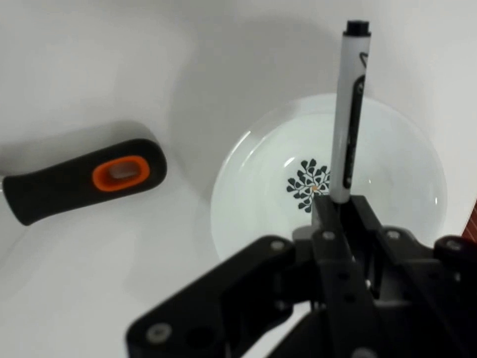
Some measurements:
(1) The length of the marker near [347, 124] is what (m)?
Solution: roughly 0.076 meters
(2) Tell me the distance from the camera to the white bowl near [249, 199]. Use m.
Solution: roughly 0.266 meters
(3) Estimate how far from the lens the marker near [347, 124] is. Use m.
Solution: roughly 0.148 meters
